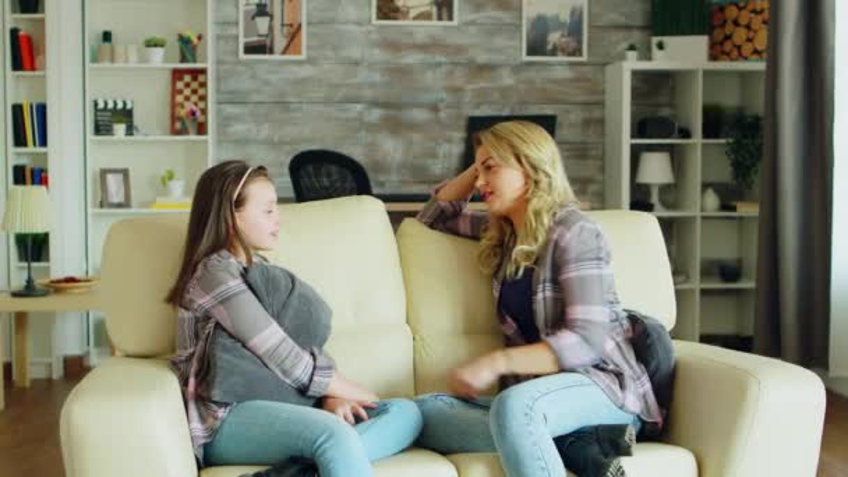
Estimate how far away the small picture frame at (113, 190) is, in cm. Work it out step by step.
Edge pixels: (115, 168), (115, 208)
Physical size ≈ 20.3 cm
Size in the image = 208 - 168 = 40 px
Focal length ≈ 1180 px
Depth = focal length · physical size / size in the image = 1180 · 20.3 / 40 = 598.9 cm
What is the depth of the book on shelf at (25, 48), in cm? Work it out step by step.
Edge pixels: (24, 31), (28, 71)
Physical size ≈ 19.4 cm
Size in the image = √((28 - 24)² + (71 - 31)²) = 40 px
Depth = focal length · physical size / size in the image = 1180 · 19.4 / 40 = 572.3 cm
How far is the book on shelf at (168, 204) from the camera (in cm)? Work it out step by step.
Edge pixels: (152, 203), (191, 204)
Physical size ≈ 19.2 cm
Size in the image = √((191 - 152)² + (204 - 203)²) = 39 px
Depth = focal length · physical size / size in the image = 1180 · 19.2 / 39 = 580.9 cm
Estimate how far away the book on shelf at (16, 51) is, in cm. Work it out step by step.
Edge pixels: (14, 27), (16, 71)
Physical size ≈ 21.5 cm
Size in the image = √((16 - 14)² + (71 - 27)²) = 44 px
Depth = focal length · physical size / size in the image = 1180 · 21.5 / 44 = 576.6 cm
